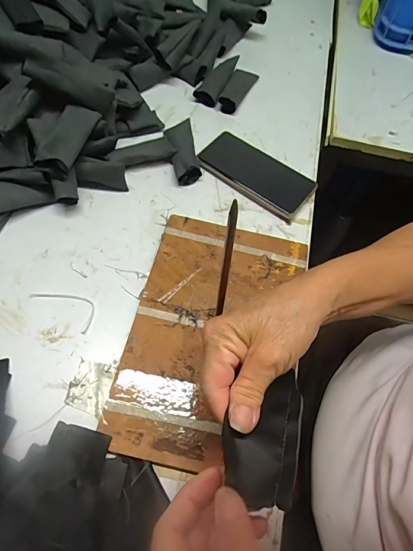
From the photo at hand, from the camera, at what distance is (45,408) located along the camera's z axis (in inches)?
13.76

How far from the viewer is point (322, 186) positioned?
81.1cm

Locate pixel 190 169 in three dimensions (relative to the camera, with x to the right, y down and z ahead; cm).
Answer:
(-2.1, -14.2, 48.2)

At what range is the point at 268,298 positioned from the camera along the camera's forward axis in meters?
0.241

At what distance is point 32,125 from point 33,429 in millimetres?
341

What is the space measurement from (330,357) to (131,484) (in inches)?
10.15

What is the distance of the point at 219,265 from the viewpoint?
42.6cm

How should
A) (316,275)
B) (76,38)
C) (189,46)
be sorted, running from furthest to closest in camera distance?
(189,46)
(76,38)
(316,275)

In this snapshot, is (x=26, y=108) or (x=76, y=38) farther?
(x=76, y=38)

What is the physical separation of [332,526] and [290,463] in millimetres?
160

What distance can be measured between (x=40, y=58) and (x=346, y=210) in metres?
0.693

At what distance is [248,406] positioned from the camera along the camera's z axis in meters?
0.225

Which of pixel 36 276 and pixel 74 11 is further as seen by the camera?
pixel 74 11

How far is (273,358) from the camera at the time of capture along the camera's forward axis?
22.5cm

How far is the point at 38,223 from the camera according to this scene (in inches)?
17.81

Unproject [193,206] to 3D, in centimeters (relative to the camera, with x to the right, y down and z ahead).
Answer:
(-1.8, -9.2, 48.1)

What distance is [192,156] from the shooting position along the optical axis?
495mm

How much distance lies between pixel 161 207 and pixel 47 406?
26.8 centimetres

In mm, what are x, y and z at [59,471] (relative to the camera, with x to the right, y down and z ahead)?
(-128, 171, 315)

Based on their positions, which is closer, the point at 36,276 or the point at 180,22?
the point at 36,276

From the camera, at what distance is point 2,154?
439 millimetres

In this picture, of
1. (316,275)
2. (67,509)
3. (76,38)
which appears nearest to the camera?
(316,275)
